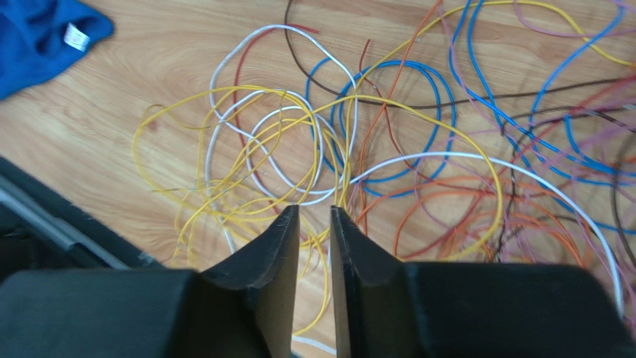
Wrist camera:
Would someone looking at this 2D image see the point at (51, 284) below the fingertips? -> Yes.
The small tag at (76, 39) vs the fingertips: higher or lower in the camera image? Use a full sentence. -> In the camera image, the small tag at (76, 39) appears higher than the fingertips.
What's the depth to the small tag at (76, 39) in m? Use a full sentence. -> The depth at the small tag at (76, 39) is 0.338 meters.
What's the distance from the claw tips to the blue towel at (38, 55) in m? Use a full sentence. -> The gap between the jaw tips and the blue towel is about 0.410 meters.
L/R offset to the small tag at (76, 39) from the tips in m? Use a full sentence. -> The arm's lateral step to align the jaws with the small tag at (76, 39) is 0.254 meters to the left.
